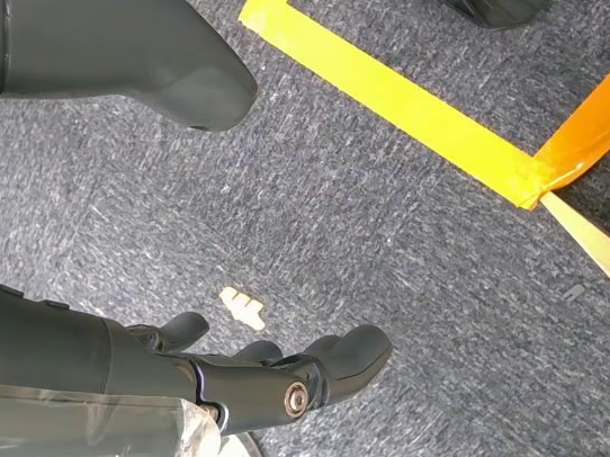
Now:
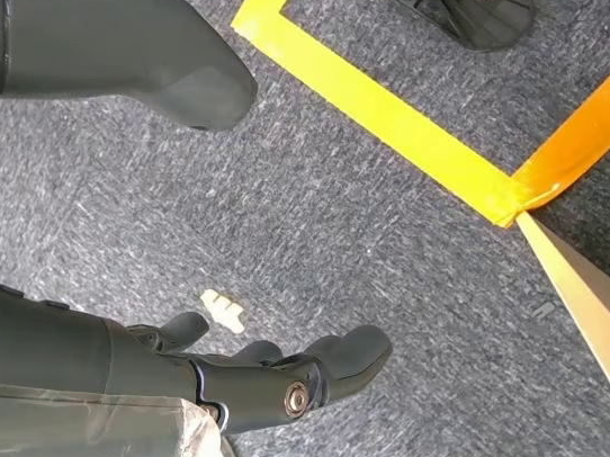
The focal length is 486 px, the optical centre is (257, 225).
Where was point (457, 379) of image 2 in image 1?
[486, 368]
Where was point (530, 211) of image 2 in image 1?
[555, 191]
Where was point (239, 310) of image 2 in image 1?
[259, 306]
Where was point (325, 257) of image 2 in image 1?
[344, 248]
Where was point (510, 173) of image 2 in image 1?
[532, 153]
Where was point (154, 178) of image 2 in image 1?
[168, 177]
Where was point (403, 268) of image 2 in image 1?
[425, 256]
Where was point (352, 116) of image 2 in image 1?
[366, 104]
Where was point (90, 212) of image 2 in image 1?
[105, 214]
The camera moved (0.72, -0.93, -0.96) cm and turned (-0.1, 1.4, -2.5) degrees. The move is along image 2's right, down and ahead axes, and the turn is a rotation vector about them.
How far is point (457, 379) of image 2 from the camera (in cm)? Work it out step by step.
Match in image 1: (486, 368)
Lens distortion: small
Without the rotation = (486, 368) rotated by (0.1, -1.4, 2.5) degrees = (465, 375)
Shift in x = 465 - 457 = 8 px, too small to triangulate
Depth by eye ~ 70.4 cm
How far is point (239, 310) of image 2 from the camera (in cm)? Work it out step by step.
Match in image 1: (259, 306)
Lens distortion: small
Without the rotation = (259, 306) rotated by (0.1, -1.4, 2.5) degrees = (244, 305)
Shift in x = 244 - 239 = 5 px, too small to triangulate
Depth by eye ~ 84.5 cm
